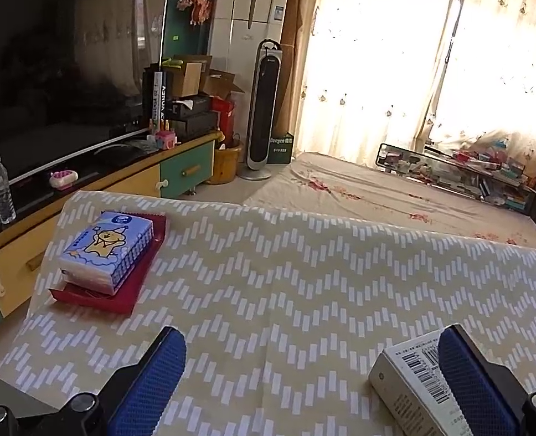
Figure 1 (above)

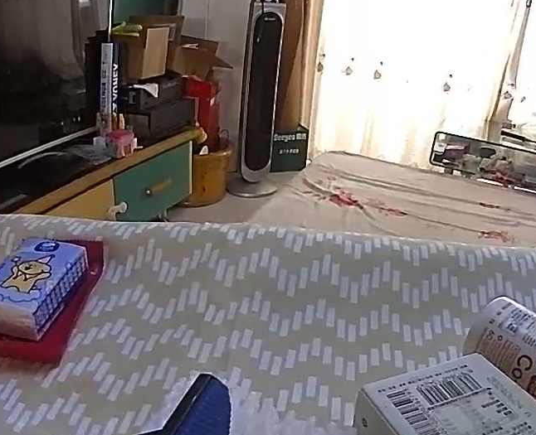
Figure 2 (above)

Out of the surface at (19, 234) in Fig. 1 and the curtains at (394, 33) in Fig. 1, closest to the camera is the surface at (19, 234) in Fig. 1.
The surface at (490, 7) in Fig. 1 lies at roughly 5.8 ft from the camera.
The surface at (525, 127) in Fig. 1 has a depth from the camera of 6.7 ft.
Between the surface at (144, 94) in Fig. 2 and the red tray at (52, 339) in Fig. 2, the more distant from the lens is the surface at (144, 94) in Fig. 2.
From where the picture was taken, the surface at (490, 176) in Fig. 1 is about 6.7 ft away.
